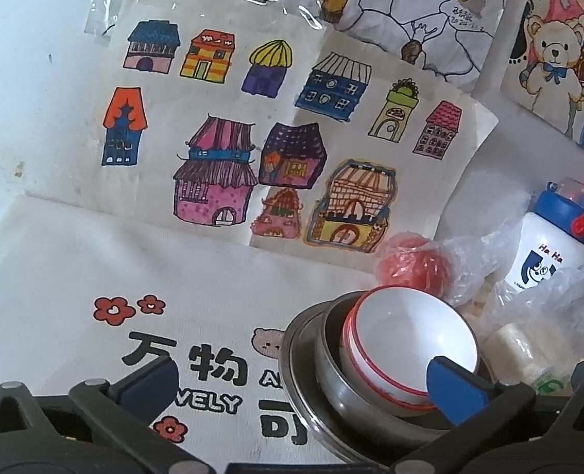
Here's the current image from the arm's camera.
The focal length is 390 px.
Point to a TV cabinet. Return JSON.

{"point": null}

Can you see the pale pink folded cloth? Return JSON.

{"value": false}

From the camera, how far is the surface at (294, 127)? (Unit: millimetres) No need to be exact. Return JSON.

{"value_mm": 353}

